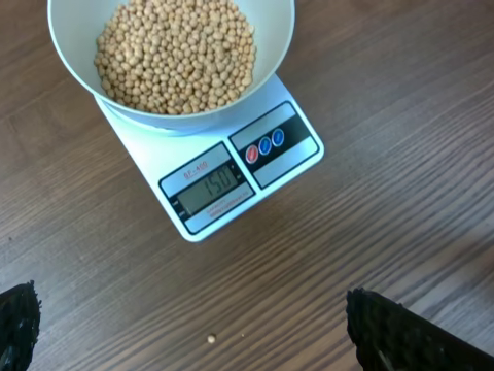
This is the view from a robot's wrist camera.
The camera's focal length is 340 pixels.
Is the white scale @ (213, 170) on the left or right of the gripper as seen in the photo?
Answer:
The white scale? right.
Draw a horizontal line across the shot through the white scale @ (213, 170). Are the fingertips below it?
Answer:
Yes.
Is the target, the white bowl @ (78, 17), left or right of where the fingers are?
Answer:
Left.
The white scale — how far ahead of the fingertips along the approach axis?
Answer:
The white scale is 196 millimetres ahead.
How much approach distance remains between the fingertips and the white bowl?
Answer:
211 millimetres ahead.
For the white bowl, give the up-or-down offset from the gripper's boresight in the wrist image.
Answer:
Estimate: 77 millimetres up.
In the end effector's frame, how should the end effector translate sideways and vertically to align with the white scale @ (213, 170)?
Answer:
Go 11 millimetres right and 43 millimetres down.
